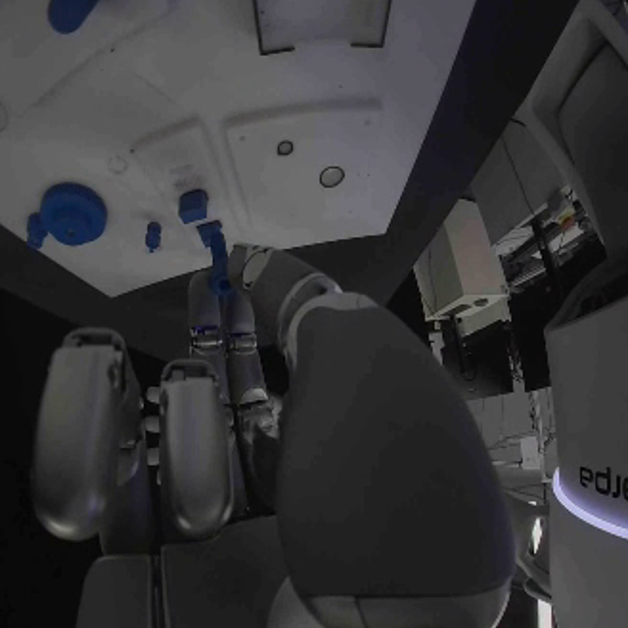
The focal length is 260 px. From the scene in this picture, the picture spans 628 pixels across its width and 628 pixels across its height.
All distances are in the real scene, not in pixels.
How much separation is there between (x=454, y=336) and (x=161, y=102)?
166.8 centimetres

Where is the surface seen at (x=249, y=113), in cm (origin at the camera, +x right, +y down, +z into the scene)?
(-4.1, -11.1, 15.6)

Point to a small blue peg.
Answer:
(215, 267)

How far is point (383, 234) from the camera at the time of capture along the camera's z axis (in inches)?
12.94

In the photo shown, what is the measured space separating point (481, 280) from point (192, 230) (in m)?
1.60

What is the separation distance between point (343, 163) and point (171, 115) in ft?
0.44

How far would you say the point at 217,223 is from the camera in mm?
231

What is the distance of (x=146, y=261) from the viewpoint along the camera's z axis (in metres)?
0.26

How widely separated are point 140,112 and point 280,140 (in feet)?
0.32

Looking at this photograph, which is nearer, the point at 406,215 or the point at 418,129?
the point at 418,129

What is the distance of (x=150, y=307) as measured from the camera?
34.7 cm

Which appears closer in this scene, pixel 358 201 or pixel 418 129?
pixel 418 129

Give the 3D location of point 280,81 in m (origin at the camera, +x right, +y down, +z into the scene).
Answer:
(-0.019, -0.120, 0.142)

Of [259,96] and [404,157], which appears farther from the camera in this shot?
[404,157]

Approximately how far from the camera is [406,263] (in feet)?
1.37

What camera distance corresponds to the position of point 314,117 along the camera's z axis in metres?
0.16

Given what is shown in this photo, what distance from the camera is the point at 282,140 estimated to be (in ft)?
0.58

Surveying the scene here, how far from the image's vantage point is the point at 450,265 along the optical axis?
1343mm
